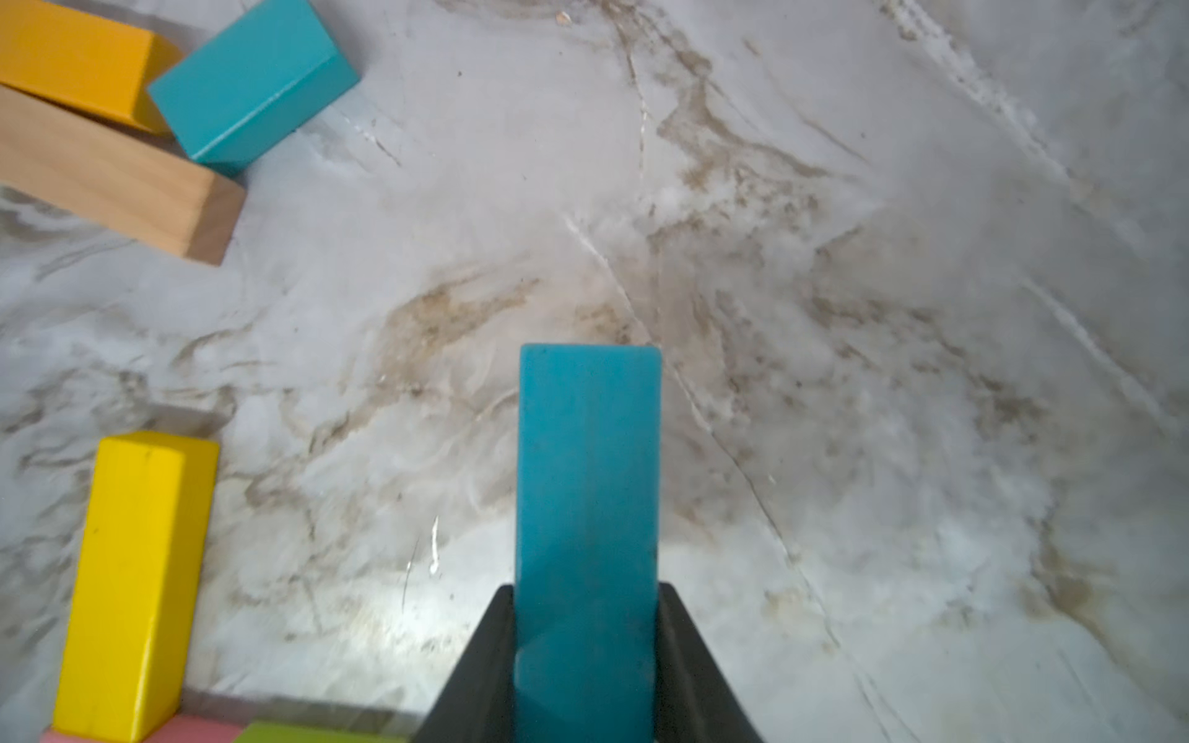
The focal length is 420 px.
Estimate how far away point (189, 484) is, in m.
0.138
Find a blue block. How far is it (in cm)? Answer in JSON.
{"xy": [588, 470], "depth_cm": 8.3}
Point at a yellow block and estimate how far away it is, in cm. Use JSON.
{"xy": [155, 470], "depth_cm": 13.5}
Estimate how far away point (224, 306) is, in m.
0.151
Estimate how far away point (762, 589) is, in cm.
14.2
